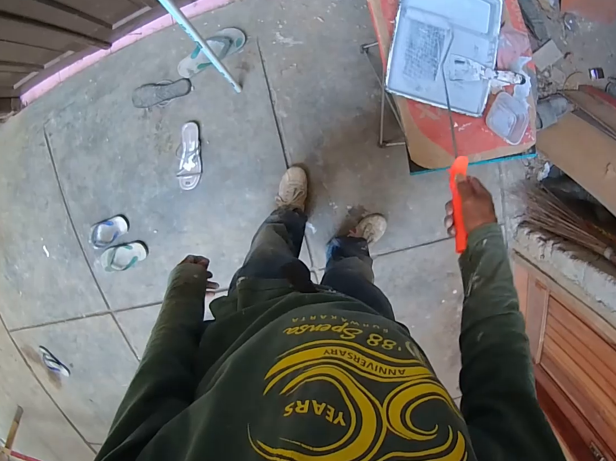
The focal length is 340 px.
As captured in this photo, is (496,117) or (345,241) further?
(345,241)

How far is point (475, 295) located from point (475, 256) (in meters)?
0.060

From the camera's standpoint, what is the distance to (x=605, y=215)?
0.940 meters

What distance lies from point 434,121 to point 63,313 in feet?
5.808

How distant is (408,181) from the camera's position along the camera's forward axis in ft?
4.101

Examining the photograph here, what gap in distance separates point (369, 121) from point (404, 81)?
430 mm

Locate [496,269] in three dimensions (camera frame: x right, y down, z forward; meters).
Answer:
(0.249, 0.051, 0.404)

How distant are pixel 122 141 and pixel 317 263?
36.15 inches

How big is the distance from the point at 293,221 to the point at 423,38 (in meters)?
0.679

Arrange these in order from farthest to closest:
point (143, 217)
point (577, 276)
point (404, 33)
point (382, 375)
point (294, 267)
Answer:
1. point (143, 217)
2. point (577, 276)
3. point (404, 33)
4. point (294, 267)
5. point (382, 375)

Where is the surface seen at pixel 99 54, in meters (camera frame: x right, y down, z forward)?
(-0.862, -0.720, 1.070)

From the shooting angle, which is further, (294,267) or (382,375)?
(294,267)

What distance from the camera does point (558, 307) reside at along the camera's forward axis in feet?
3.637

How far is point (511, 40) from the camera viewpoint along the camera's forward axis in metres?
0.661

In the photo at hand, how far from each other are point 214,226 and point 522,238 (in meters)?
1.236

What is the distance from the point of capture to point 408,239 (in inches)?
51.61

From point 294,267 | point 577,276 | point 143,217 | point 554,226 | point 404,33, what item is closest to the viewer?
point 294,267

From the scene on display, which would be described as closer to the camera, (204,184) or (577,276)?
(577,276)

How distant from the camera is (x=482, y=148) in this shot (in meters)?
0.800

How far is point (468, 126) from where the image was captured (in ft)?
2.537

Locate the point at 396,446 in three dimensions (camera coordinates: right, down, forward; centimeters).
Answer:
(6.7, 16.8, 22.1)

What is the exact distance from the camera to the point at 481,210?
443 mm

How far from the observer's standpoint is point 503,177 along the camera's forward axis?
1.235 m
